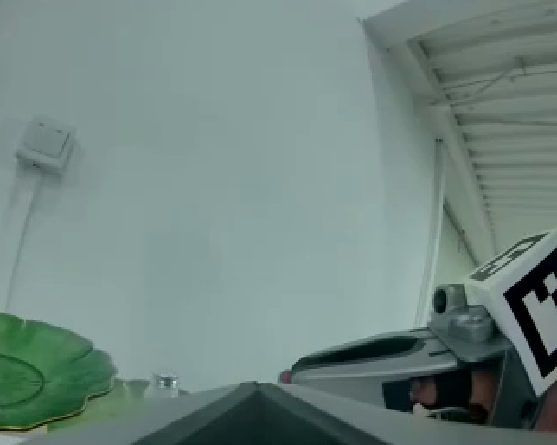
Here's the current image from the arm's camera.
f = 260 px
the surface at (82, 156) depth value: 42cm.
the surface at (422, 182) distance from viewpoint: 159cm.
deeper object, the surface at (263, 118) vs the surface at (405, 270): The surface at (405, 270).
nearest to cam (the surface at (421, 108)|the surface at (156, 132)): The surface at (156, 132).
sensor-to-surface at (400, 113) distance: 137cm.
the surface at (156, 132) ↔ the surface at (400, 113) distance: 134cm.
